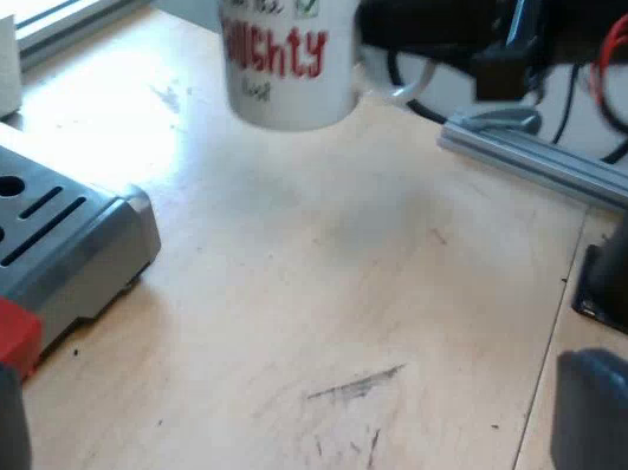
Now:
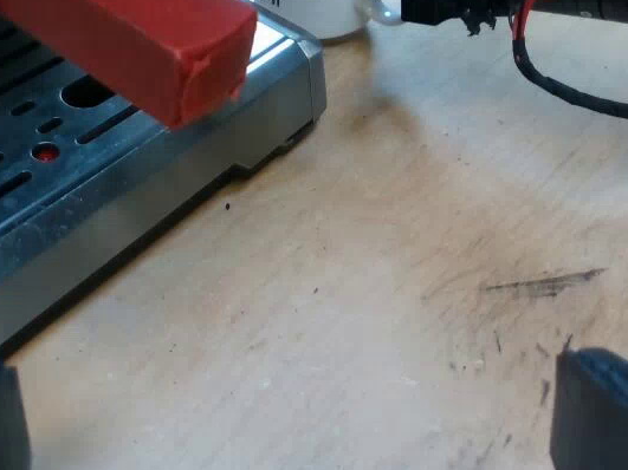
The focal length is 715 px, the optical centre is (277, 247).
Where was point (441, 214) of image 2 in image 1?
[268, 333]
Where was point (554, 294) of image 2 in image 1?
[363, 394]
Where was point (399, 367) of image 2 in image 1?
out of view
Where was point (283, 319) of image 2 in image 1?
[131, 455]
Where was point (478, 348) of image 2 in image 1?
[302, 455]
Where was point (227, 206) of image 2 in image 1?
[76, 352]
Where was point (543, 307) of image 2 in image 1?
[355, 408]
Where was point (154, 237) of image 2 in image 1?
hidden
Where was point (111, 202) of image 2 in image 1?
out of view
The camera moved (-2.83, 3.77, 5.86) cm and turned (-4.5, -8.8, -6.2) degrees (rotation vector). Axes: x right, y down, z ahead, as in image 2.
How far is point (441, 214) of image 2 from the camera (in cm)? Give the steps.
Match in image 1: (268, 333)
Lens distortion: small
Corrected for the turn = (268, 333) rotated by (4.5, 8.8, 6.2) degrees = (372, 281)
Shift in x = 372 - 441 = -69 px
Pixels from centre = 372 - 277 = 95 px
Depth = (focal length · move right - pixels from centre · move ahead) / shift = (715 · (-2.83) - 95 · 5.86) / (-69) = (-2023.45 - 556.7) / (-69) = -2580.15 / (-69) = 37.4 cm
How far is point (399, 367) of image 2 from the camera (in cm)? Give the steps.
Match in image 1: out of view, so can't triangulate
Estimated depth ≈ 30.7 cm
